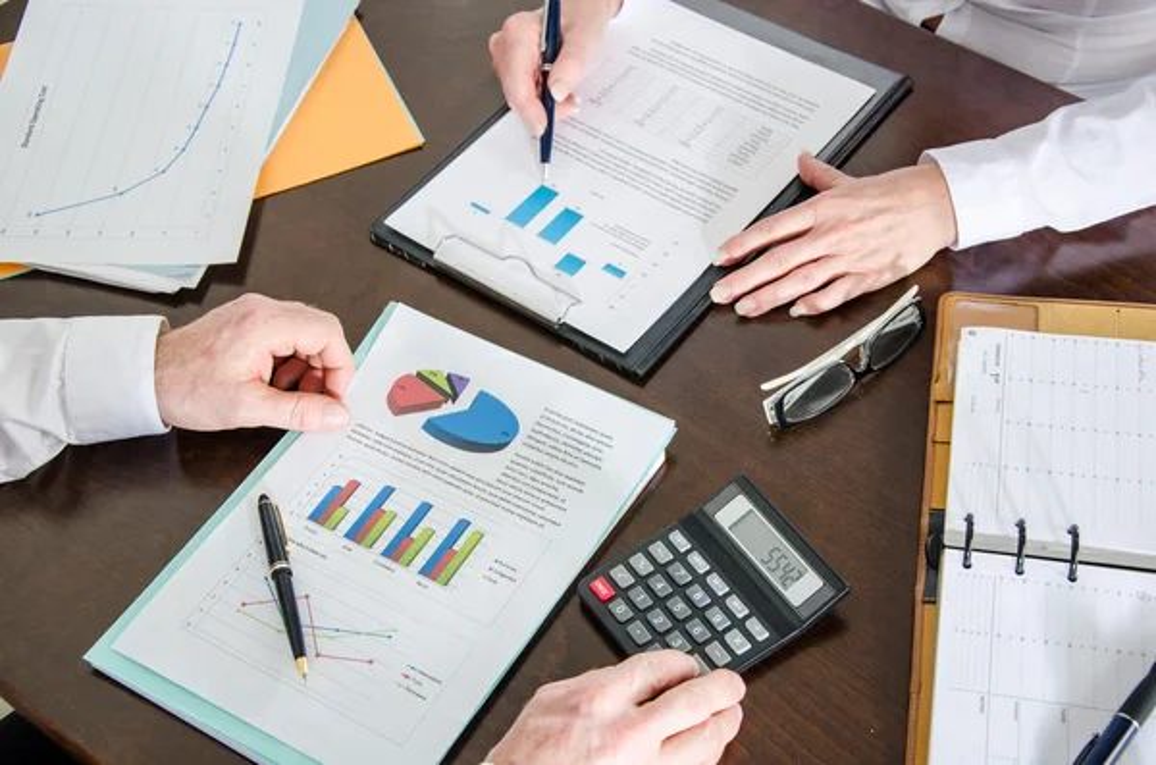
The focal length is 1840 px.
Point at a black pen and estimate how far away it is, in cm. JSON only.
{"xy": [282, 577], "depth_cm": 122.0}
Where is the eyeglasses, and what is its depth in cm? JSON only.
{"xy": [842, 372], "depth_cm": 131.6}
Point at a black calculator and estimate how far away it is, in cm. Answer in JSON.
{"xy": [715, 584], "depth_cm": 121.7}
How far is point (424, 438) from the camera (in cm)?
130.5
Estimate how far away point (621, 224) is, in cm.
142.2
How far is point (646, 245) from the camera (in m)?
1.406
